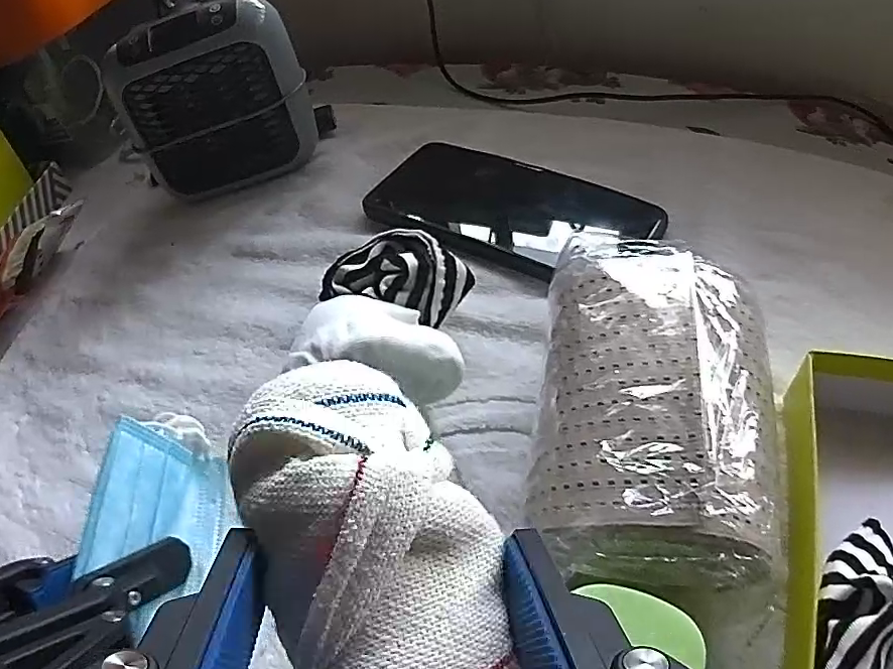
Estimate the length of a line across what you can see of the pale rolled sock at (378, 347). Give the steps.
Physical size ≈ 6.8 cm
Endpoints: (302, 326), (462, 371)
Size in the image = sqrt((462 - 302)^2 + (371 - 326)^2) = 166 px
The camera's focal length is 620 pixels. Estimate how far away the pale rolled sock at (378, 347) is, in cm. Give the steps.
Distance from the camera = focal length * physical size / size in the image = 620 * 6.8 / 166 = 25.4 cm
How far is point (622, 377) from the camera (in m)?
0.18
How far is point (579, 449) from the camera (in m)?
0.18
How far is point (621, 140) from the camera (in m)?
0.35
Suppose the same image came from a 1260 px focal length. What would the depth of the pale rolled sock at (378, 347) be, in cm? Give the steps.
Distance from the camera = focal length * physical size / size in the image = 1260 * 6.8 / 166 = 51.6 cm
